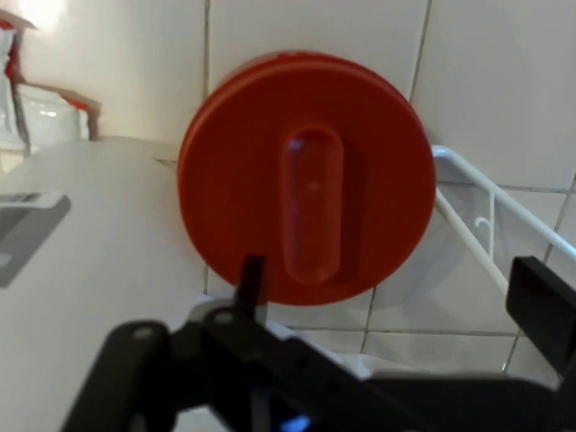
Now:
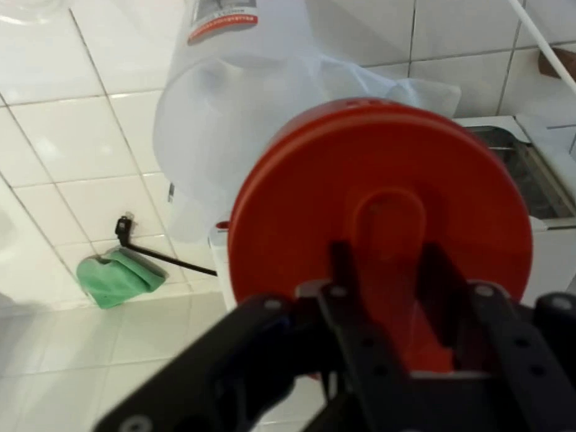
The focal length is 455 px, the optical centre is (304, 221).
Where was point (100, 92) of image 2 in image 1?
out of view
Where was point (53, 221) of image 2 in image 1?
out of view
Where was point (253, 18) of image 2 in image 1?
out of view
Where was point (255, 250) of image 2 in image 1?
moved
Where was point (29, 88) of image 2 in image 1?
out of view
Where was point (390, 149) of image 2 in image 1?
moved
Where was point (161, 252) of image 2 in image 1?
out of view
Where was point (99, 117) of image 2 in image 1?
out of view
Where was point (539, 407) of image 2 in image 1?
on the gripper
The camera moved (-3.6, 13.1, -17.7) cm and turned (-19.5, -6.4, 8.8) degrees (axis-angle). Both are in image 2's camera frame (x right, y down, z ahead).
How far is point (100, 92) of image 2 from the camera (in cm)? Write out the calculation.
Same point in image 1: out of view, so can't triangulate
Depth by eye: about 49.8 cm
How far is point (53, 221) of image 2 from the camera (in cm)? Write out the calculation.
Same point in image 1: out of view, so can't triangulate
Depth by eye: about 62.6 cm
